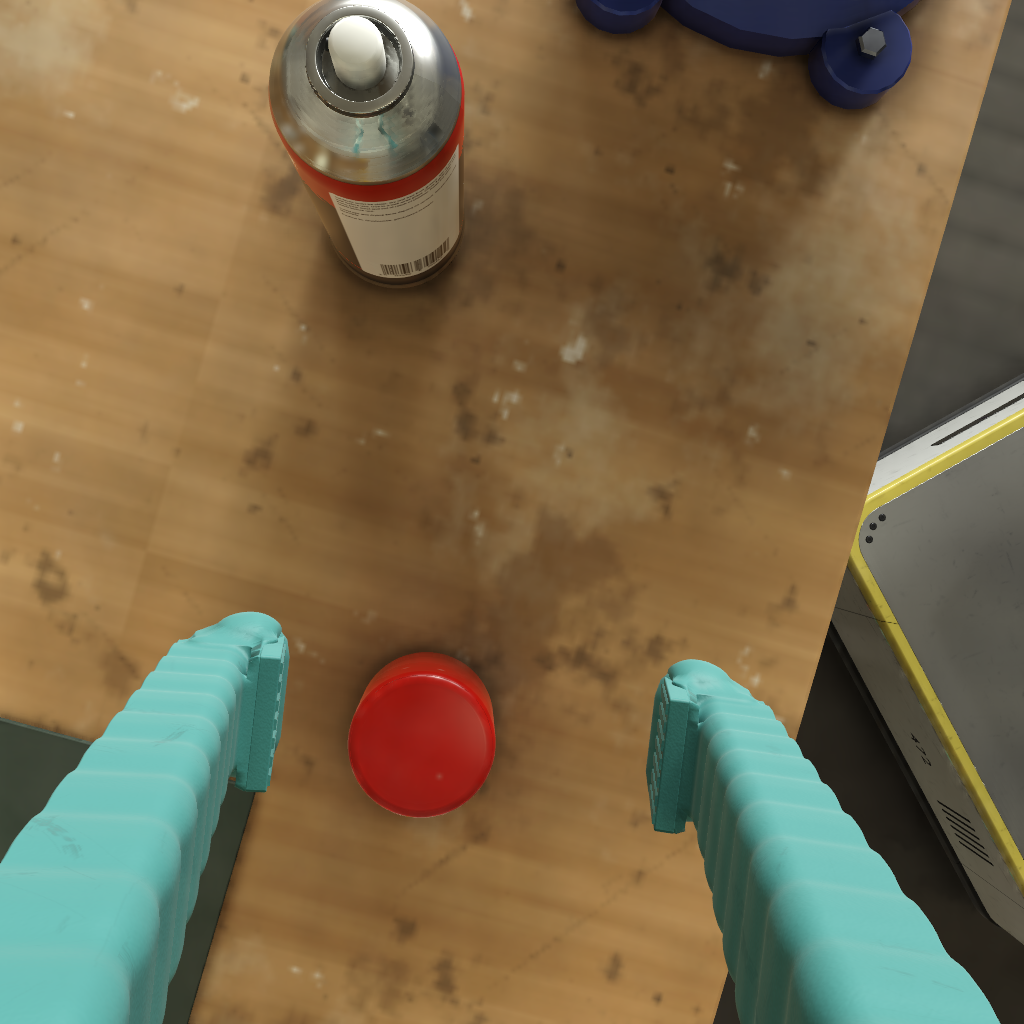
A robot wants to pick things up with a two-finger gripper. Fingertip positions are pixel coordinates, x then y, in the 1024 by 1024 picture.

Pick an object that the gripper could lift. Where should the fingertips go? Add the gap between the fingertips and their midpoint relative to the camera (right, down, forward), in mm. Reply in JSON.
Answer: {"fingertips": [[333, 713], [515, 739]], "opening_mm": 85, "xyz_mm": [-40, 99, 438]}

